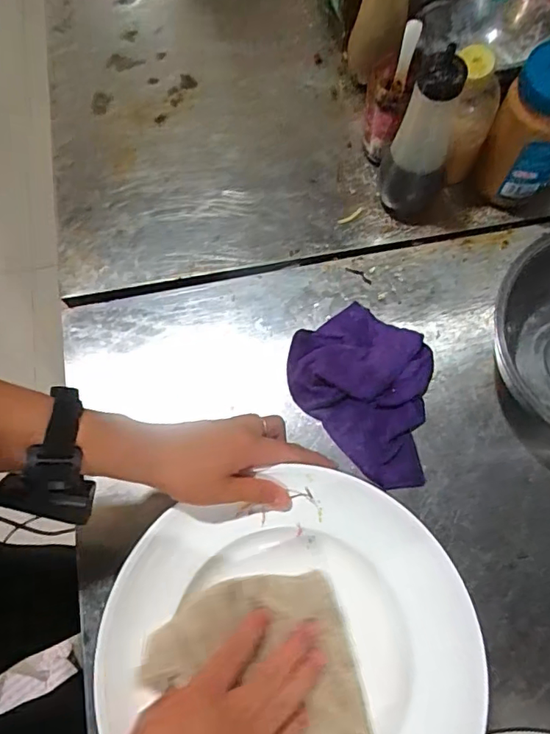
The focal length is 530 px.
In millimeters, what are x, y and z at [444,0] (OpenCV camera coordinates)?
(213, -461, 663)

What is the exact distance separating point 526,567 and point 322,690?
0.266 m

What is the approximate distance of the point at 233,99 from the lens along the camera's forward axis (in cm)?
74.2

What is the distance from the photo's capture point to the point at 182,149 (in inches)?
28.36

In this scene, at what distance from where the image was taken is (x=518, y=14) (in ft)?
2.033

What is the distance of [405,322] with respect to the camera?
638mm

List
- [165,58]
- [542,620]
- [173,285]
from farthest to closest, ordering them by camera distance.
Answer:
1. [165,58]
2. [173,285]
3. [542,620]

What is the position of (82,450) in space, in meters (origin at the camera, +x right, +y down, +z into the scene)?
(-0.137, 0.059, 0.374)

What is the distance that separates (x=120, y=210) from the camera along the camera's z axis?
0.692 m

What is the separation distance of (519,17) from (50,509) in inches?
28.68

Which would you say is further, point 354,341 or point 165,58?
point 165,58

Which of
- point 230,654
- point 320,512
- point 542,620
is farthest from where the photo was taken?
point 542,620

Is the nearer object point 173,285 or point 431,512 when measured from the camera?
point 431,512

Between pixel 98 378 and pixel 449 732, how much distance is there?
19.62 inches

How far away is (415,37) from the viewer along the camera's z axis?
1.910 ft

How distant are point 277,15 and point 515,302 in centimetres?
59.1

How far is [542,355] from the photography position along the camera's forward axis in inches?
24.33

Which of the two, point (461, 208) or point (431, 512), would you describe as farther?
point (461, 208)

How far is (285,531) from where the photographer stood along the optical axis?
1.535 ft

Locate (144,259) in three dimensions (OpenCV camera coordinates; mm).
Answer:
(-165, -136, 666)

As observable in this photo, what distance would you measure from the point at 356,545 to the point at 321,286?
32.3 cm

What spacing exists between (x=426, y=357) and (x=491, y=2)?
17.47 inches

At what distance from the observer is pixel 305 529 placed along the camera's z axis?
0.467 metres
